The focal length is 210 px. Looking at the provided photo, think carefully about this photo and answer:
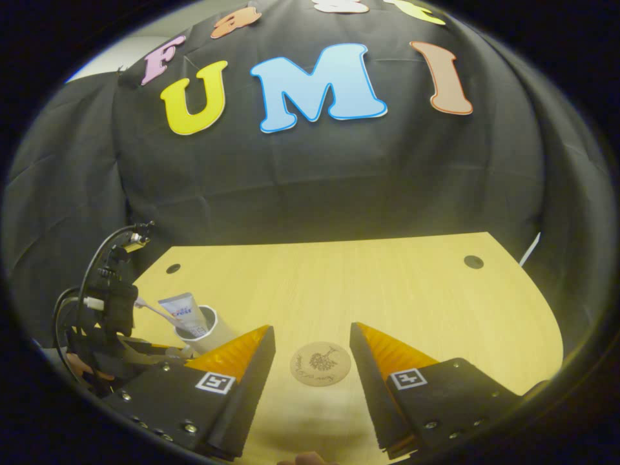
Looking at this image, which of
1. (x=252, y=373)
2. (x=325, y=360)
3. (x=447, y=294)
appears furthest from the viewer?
(x=447, y=294)

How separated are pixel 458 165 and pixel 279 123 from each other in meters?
0.53

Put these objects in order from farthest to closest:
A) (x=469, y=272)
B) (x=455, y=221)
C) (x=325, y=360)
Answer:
(x=455, y=221) → (x=469, y=272) → (x=325, y=360)

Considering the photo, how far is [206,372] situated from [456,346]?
35.2 centimetres

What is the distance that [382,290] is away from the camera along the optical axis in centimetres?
38.6

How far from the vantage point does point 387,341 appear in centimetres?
10.5

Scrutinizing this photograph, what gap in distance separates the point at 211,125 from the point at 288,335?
738mm

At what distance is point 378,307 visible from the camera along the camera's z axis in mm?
348

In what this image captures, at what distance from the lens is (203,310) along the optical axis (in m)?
0.27

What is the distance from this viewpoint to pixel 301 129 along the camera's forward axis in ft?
1.72

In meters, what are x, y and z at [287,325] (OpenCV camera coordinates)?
(-0.040, 0.191, 0.339)

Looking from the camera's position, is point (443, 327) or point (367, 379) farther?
point (443, 327)

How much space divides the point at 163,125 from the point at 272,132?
497 millimetres

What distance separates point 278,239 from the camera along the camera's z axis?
71.1cm

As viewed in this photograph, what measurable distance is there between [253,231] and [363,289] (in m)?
0.47

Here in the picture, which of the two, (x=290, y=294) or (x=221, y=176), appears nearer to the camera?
(x=290, y=294)

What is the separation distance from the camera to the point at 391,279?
16.22 inches

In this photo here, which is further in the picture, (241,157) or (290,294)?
(241,157)

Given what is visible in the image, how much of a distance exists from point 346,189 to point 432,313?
42.2cm

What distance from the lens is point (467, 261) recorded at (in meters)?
0.40

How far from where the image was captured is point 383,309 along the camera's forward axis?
1.117 feet

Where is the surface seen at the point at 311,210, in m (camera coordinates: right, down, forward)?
(0.005, -0.075, 0.633)

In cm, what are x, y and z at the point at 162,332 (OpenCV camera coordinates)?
(-32.8, 24.8, 32.1)
